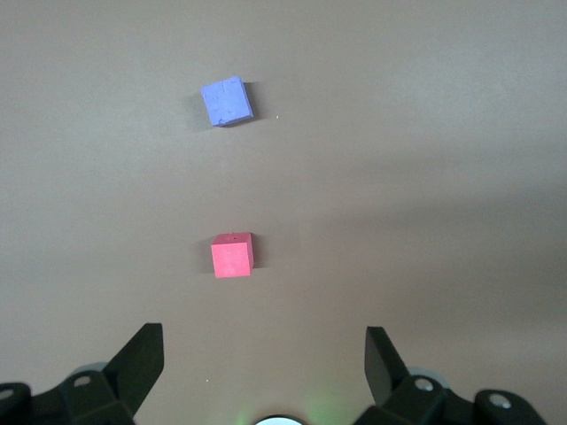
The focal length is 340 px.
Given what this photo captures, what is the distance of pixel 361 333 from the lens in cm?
66.7

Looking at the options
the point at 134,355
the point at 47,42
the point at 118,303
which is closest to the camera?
the point at 134,355

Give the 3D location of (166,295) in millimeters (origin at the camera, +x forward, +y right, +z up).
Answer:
(647, -227, -149)

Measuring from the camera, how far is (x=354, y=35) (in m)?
0.547

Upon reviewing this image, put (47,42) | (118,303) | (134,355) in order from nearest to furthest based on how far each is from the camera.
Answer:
(134,355) → (47,42) → (118,303)

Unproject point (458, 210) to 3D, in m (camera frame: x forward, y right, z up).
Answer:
(0.613, 0.309, 0.011)

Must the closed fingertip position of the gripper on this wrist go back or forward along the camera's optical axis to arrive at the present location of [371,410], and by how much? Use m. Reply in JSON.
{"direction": "back", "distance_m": 0.078}

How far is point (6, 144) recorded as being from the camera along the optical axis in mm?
582

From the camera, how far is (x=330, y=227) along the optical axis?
2.031 ft

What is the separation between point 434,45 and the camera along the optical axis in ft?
1.808

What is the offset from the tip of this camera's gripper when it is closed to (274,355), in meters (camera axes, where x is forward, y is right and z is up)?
(0.513, -0.014, -0.213)

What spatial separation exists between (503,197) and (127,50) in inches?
27.13

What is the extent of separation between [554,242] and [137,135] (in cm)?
77.0

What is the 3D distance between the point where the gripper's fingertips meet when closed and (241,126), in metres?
0.471

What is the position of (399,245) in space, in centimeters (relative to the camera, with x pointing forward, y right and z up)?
(62.7, 20.6, -5.4)

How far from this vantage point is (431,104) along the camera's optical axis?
1.875 ft

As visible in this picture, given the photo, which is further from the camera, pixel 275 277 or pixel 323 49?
pixel 275 277

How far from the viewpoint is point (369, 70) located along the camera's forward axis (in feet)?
1.835

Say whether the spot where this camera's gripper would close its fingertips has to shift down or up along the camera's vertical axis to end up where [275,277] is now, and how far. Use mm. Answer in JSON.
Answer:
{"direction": "down", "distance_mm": 52}

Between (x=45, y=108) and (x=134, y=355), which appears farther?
(x=45, y=108)

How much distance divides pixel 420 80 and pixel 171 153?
435 millimetres

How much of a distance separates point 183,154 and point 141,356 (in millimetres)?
502

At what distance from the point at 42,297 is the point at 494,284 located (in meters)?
0.858

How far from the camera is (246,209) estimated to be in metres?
0.611

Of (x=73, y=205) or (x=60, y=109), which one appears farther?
(x=73, y=205)

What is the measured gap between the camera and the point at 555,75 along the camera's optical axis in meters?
0.563

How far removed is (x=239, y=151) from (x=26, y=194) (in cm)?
38.8
